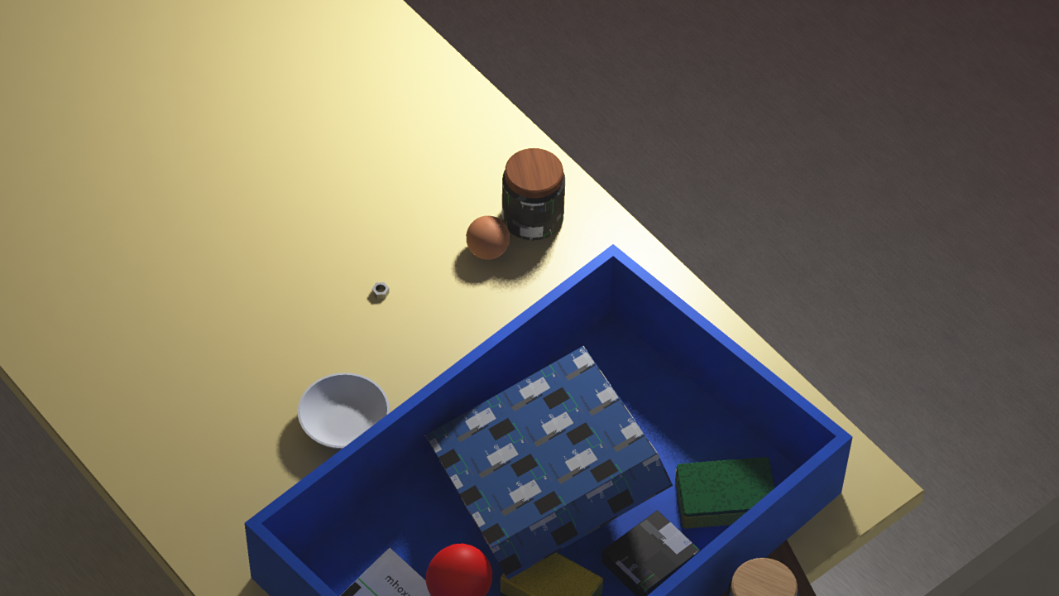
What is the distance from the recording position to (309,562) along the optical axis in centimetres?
319.8

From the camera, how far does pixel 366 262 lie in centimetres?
347.9

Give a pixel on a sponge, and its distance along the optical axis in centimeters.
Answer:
[721,490], 323.2 centimeters

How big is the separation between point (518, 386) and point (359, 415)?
214 mm

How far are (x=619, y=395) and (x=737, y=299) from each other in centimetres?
117.2

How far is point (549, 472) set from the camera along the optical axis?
312.8 centimetres

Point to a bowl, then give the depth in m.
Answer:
(341, 408), 3.334 m

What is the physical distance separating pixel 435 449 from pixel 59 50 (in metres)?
0.881

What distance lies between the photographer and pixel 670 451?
3.305 meters

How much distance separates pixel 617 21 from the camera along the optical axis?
192.02 inches

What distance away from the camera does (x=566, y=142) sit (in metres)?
4.700

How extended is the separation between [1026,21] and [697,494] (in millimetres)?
1956

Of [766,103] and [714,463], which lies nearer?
[714,463]

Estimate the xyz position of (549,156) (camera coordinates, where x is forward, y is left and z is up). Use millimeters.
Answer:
(3462, -26, 181)

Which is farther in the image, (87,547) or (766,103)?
(766,103)

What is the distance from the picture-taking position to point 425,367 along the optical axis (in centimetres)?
338.0

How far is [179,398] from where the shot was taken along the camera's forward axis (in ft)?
10.969

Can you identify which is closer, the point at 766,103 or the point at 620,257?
the point at 620,257

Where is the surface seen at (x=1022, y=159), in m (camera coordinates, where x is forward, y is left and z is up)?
(4.696, -0.859, 0.242)
